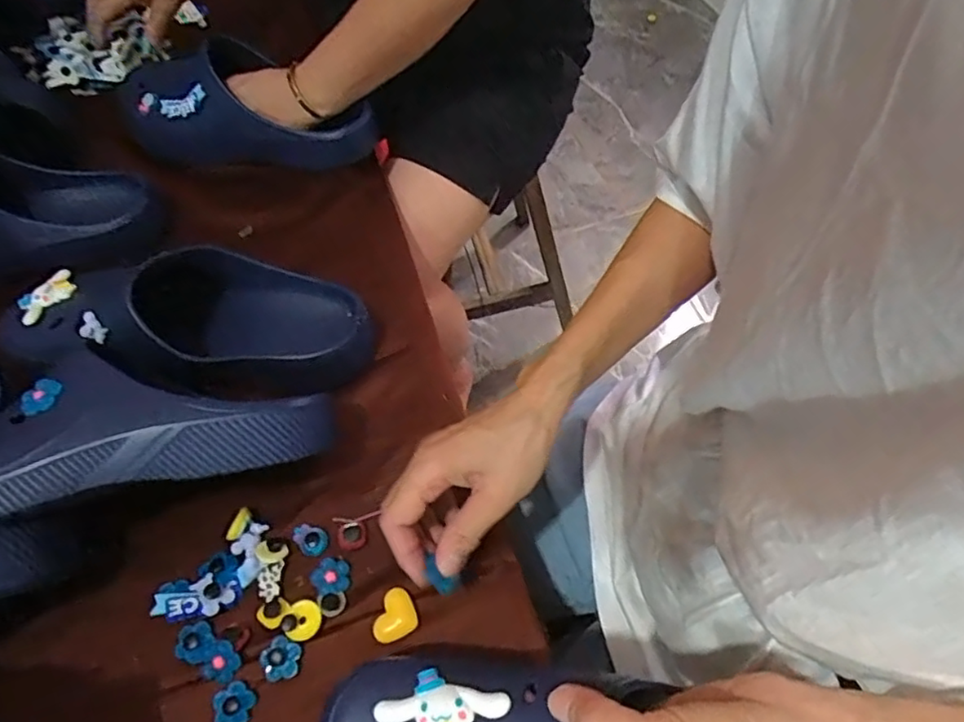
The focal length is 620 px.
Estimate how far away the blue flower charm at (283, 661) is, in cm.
38.6
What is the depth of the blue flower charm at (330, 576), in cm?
41.2
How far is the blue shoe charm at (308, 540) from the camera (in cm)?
43.0
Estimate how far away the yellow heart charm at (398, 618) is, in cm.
39.5
